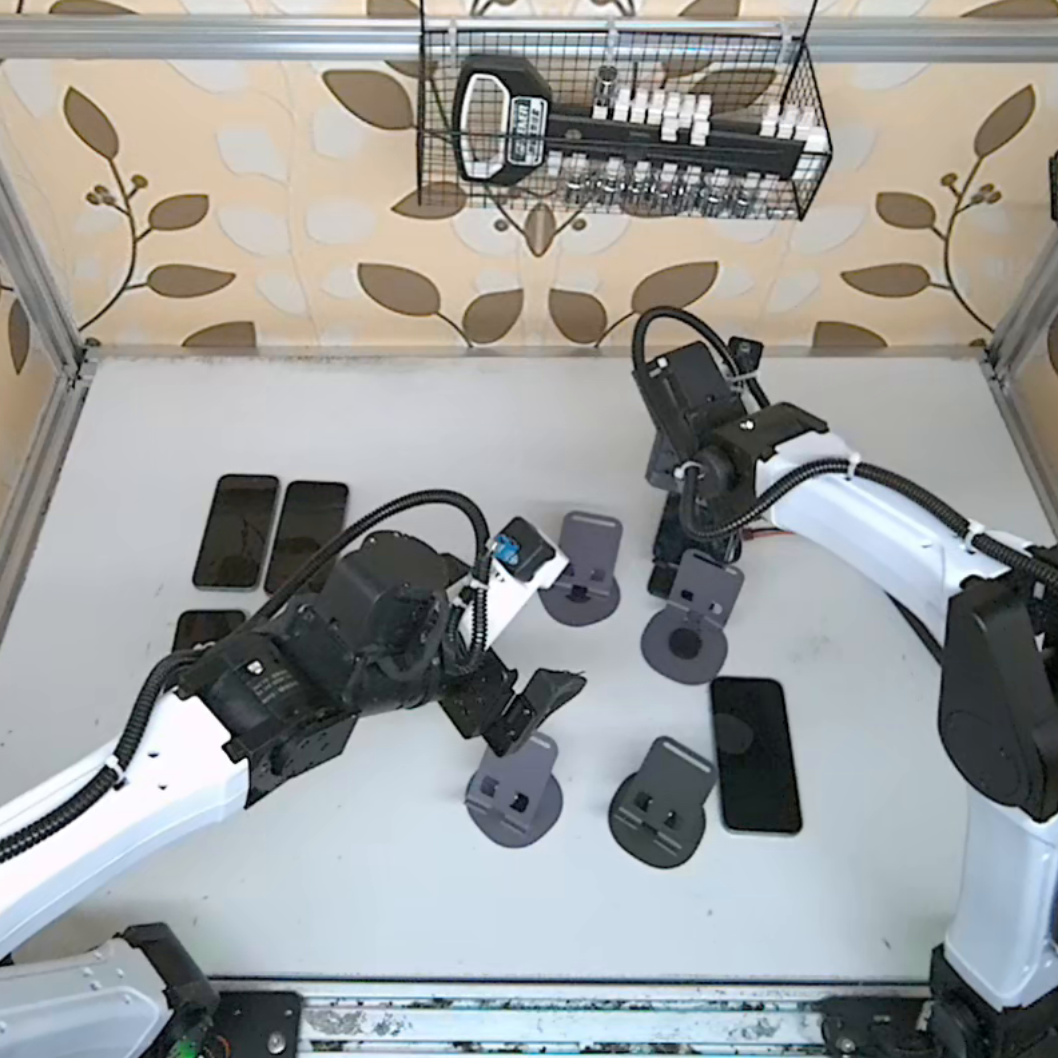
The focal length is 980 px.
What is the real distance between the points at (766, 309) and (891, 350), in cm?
18.6
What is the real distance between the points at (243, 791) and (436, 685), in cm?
15.1
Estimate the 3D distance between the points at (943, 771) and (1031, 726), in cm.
7.0
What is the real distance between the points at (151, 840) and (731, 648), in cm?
63.5
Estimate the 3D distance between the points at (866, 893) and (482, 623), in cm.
48.0
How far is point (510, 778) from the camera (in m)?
0.825
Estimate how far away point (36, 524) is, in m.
1.091
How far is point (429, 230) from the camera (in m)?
1.130
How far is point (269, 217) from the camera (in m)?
1.115
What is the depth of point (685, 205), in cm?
91.0
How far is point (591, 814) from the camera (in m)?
0.871
